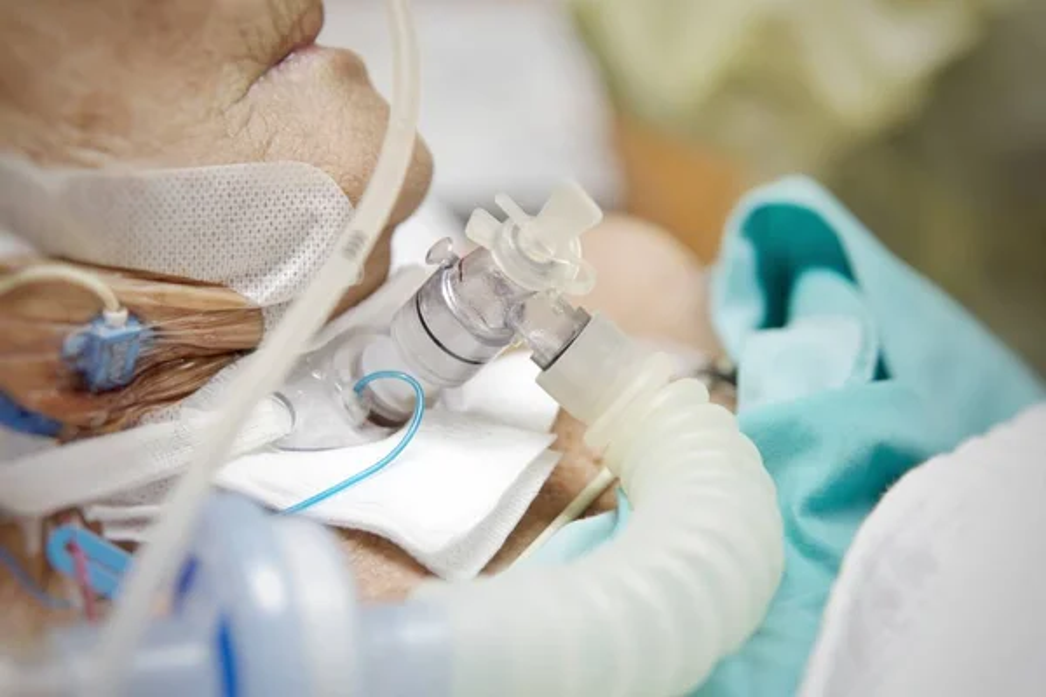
How far does the camera sit from the tracheostomy tube seen at x=448, y=319 (centimeters)?
Answer:
40.7 centimetres.
Is pixel x=781, y=365 more in the foreground than the blue thin tube seen at x=391, y=453? True or false?
Answer:
False.
Based on this photo, what's the distance between the blue connector piece seen at x=107, y=352 and the tracheostomy tube seen at x=448, y=319 (centimeters)?
Answer:
8.6 centimetres.
Find the depth of the blue connector piece seen at x=107, y=352. Give it in centimeters.
Answer:
37.3 centimetres.
depth of the plastic cap seen at x=541, y=241
Give it in centimeters.
Answer:
39.2 centimetres.
How far off is pixel x=9, y=304 from whoever took this picture (centimeters)?
Answer:
35.0 centimetres.
